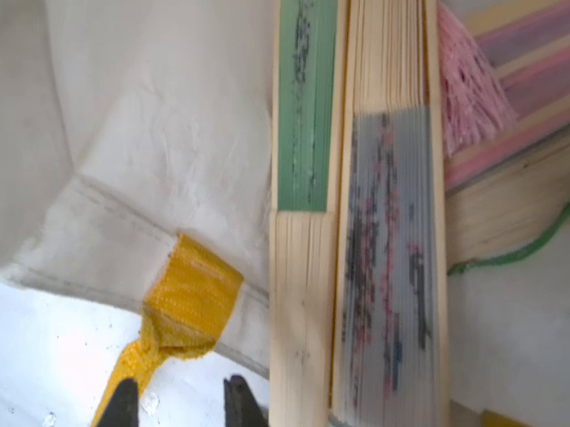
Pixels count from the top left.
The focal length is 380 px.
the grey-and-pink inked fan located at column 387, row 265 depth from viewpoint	130 mm.
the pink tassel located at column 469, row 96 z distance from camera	147 mm.
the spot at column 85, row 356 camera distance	169 mm.
